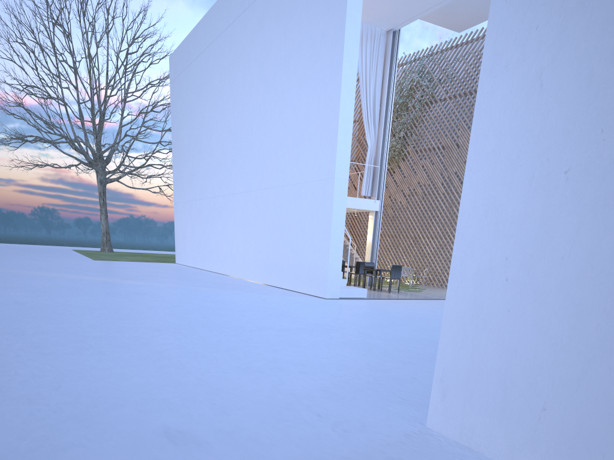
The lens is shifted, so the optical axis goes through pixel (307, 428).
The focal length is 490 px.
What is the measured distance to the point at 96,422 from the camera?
5.72 feet

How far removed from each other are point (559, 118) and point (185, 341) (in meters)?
2.41

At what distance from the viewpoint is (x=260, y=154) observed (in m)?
7.46

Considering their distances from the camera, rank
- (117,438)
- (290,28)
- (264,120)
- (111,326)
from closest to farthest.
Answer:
1. (117,438)
2. (111,326)
3. (290,28)
4. (264,120)

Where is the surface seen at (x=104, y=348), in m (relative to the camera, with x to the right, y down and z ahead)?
(-1.18, -0.47, 2.87)

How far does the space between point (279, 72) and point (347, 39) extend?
1.67m

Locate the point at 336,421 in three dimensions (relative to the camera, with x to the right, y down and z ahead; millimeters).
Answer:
(115, -26, 1906)

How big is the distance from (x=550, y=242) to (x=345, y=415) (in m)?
0.92

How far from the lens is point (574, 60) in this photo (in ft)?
4.12

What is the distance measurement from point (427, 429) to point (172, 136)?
12.3 meters

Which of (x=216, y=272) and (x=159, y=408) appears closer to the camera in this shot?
(x=159, y=408)

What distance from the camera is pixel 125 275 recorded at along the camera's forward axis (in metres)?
7.90

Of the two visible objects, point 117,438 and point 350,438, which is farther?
point 350,438

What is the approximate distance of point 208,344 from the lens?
316cm

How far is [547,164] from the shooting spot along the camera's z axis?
1.35 m

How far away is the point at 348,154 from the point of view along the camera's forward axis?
227 inches

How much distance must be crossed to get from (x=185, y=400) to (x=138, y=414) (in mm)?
242

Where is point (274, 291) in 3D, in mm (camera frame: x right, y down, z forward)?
(-442, -1877, 6794)

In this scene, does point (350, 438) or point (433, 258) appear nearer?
point (350, 438)

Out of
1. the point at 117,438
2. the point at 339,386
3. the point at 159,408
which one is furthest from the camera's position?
the point at 339,386

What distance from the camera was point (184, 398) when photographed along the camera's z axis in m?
2.06

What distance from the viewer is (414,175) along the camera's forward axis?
9698 millimetres

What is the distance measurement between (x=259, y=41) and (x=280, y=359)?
6655mm
